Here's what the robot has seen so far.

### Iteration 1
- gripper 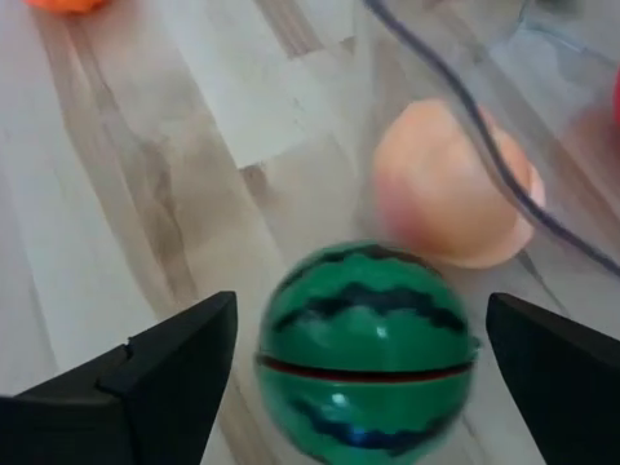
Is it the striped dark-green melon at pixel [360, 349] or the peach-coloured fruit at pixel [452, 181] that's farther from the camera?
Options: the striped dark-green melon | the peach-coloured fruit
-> the peach-coloured fruit

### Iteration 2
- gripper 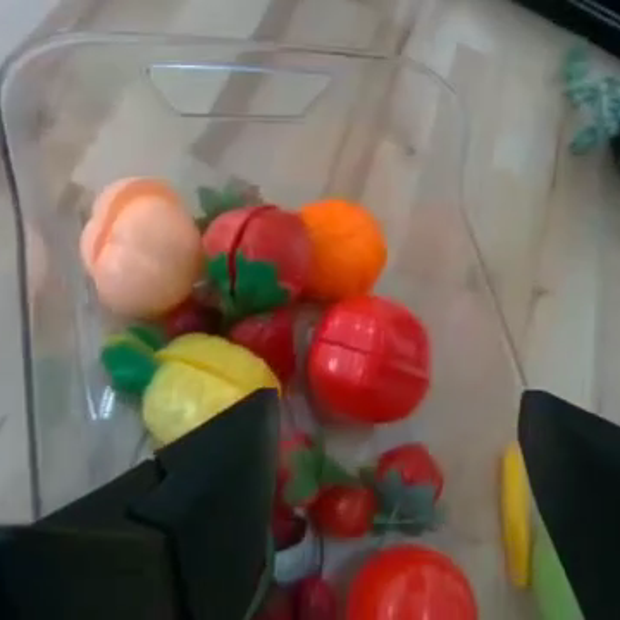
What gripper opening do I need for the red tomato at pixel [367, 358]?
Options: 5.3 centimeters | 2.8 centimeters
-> 5.3 centimeters

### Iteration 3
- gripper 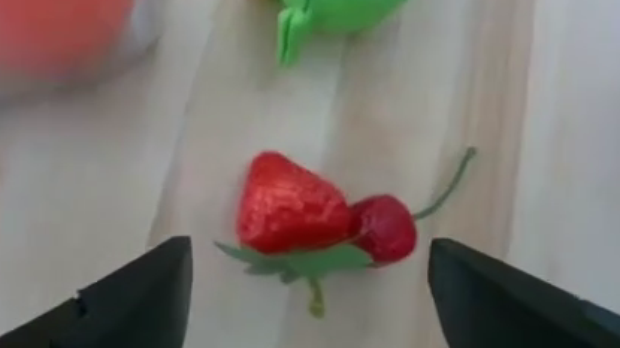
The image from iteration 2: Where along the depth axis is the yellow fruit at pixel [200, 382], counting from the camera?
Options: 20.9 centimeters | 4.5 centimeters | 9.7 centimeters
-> 20.9 centimeters
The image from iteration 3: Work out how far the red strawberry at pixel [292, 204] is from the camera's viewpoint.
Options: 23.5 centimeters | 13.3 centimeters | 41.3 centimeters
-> 13.3 centimeters
